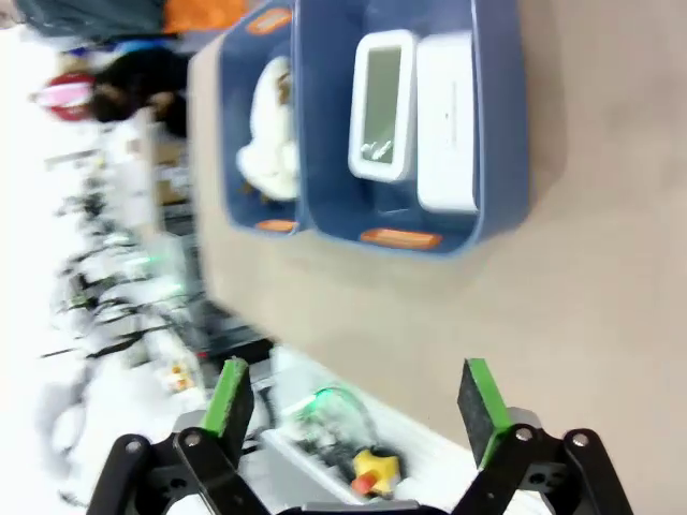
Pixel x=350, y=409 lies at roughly 81.8 cm from the camera.
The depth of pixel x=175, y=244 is 172.0 cm.
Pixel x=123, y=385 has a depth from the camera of 303.2 cm.
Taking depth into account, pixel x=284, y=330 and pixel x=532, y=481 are 60.4 cm apart.
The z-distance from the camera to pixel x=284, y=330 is 66.8 cm.
